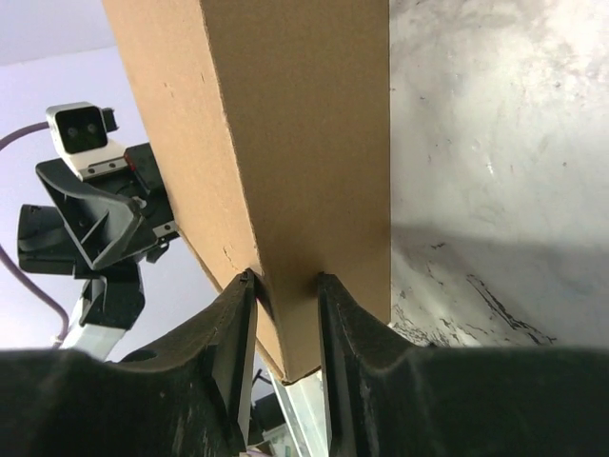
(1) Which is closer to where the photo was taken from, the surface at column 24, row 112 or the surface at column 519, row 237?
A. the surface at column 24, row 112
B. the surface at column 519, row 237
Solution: B
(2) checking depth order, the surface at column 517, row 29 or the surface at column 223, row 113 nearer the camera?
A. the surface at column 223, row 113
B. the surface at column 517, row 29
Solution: B
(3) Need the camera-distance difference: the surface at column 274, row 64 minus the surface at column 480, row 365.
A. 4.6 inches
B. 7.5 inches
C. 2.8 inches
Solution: C
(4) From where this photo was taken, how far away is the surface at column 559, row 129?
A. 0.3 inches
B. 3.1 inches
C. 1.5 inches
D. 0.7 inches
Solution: B
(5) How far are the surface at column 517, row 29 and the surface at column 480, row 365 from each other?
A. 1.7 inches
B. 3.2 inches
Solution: B
